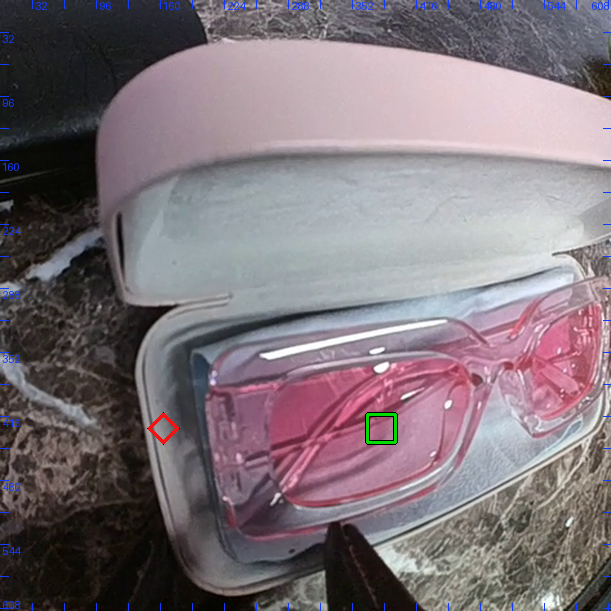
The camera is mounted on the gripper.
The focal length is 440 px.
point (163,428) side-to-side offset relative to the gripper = 0.019m left.
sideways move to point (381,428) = 0.030m right.
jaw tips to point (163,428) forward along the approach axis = 0.010m.
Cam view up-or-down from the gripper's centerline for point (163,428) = Up.
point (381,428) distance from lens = 0.095m.
